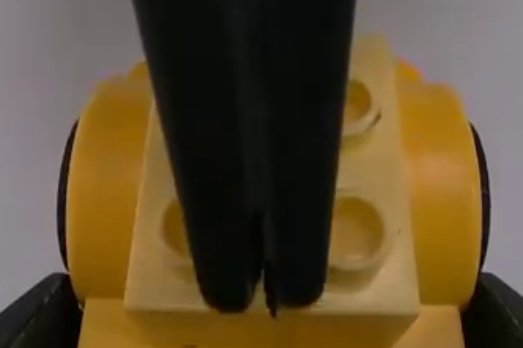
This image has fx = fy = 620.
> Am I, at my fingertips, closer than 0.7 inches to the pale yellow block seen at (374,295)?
no
